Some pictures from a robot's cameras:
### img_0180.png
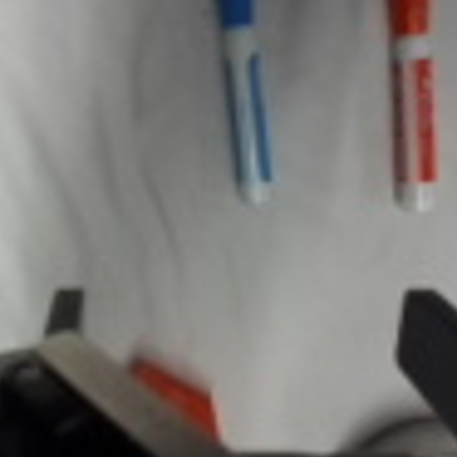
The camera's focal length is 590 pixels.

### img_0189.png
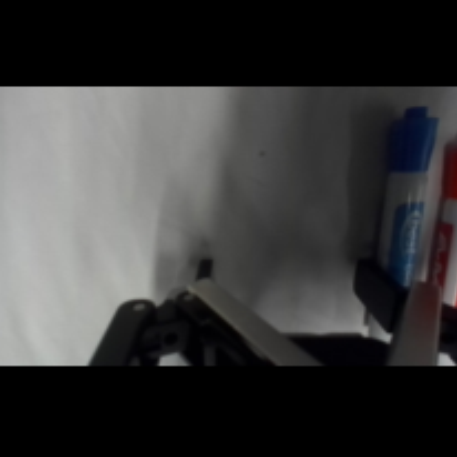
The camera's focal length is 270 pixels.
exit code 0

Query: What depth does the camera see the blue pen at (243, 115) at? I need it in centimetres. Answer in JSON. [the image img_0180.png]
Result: {"answer_cm": 32.5}
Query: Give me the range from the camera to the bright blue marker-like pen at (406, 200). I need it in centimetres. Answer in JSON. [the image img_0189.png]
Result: {"answer_cm": 13.2}
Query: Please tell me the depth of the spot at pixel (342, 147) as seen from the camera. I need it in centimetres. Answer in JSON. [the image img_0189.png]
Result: {"answer_cm": 13.4}
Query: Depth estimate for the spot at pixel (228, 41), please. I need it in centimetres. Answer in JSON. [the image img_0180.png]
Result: {"answer_cm": 31.7}
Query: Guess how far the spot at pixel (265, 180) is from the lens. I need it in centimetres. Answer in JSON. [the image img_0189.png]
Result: {"answer_cm": 13.9}
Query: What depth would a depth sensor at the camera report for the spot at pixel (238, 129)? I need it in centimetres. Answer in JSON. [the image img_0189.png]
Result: {"answer_cm": 13.4}
